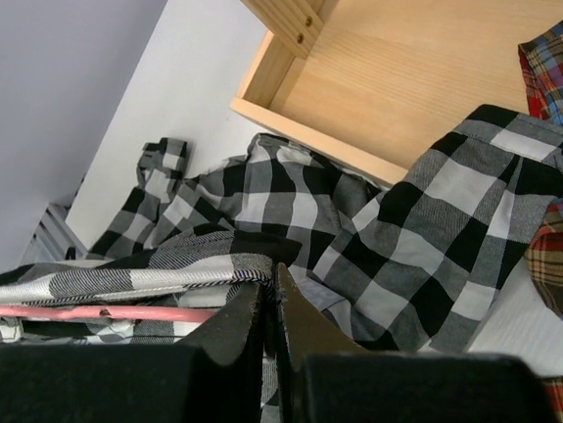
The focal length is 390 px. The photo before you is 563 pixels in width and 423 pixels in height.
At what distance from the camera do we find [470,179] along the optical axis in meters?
0.290

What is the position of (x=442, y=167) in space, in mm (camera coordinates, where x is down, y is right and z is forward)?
(-34, 127, 303)

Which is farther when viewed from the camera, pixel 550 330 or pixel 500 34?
pixel 500 34

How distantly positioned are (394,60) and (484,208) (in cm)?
20.1

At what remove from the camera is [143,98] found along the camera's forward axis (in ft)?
2.107

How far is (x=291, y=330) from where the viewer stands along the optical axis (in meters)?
0.084

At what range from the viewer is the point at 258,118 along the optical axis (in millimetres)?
423

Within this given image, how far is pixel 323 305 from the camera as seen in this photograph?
0.356m

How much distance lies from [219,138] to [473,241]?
354mm

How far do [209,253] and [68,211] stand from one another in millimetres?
733

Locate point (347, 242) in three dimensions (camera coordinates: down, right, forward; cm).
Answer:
(2.9, 6.1, 35.6)

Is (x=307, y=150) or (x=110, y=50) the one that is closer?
(x=307, y=150)

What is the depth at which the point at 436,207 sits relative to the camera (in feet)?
0.948

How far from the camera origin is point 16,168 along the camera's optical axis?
0.676 meters

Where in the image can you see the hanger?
(74, 313)

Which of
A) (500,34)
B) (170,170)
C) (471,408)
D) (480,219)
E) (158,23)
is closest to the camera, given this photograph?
(471,408)

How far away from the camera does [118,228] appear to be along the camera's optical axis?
0.568 metres

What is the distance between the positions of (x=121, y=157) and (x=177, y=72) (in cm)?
17.0
